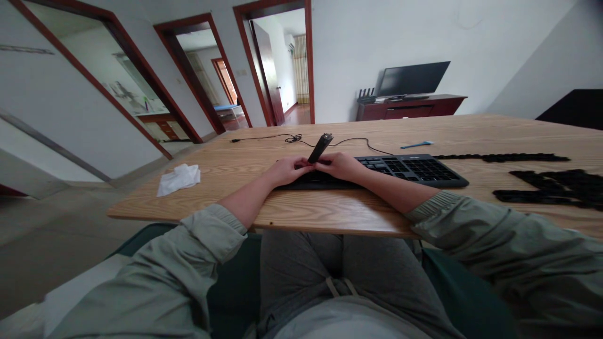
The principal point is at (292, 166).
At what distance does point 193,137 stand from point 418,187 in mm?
3196

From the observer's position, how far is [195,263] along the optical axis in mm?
186

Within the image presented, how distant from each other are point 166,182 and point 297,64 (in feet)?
20.82

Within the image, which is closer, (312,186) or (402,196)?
(402,196)

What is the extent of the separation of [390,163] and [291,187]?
0.27 metres

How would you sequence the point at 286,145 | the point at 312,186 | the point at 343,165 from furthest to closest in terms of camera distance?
1. the point at 286,145
2. the point at 312,186
3. the point at 343,165

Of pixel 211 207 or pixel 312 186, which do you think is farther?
pixel 312 186

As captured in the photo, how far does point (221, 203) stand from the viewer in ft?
0.83

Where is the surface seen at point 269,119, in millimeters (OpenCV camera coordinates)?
(-417, -1149, 2653)

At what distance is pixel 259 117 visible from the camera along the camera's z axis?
2545mm

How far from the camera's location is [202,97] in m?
2.68

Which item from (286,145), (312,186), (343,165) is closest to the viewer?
(343,165)

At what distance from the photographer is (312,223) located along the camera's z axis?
0.27 meters

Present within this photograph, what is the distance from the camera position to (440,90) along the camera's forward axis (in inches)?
71.04

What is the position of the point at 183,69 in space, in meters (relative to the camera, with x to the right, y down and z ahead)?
(-1.581, -1.891, 2.116)

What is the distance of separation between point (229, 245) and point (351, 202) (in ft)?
0.77

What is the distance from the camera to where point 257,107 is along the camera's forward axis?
243.2 cm

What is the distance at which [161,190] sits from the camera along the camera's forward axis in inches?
15.94

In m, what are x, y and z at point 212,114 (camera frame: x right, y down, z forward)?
(-1.465, -1.299, 2.692)

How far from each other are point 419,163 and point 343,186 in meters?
0.21

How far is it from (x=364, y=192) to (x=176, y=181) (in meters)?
0.51

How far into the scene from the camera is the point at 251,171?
441 millimetres
